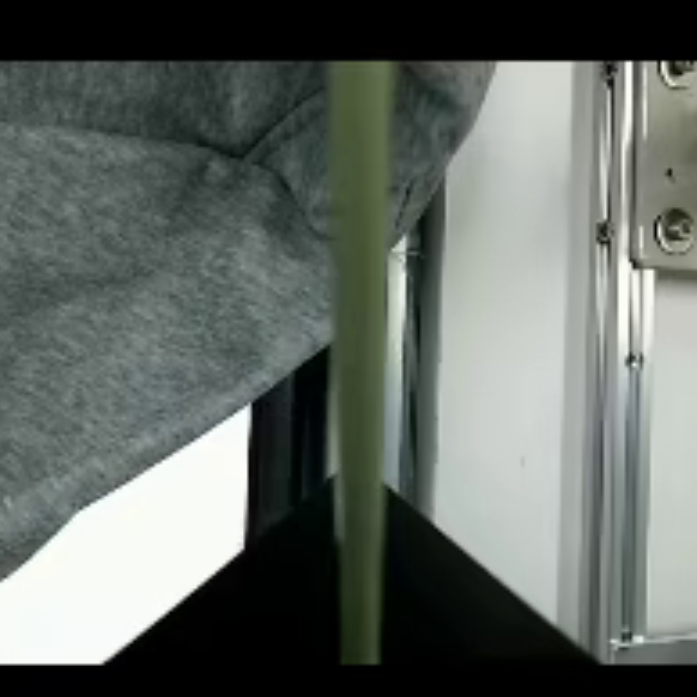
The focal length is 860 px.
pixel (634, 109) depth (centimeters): 36.6
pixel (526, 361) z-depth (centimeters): 35.5
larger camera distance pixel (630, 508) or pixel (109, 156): pixel (630, 508)
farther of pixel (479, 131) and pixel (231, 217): pixel (479, 131)
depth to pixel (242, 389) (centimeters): 29.3
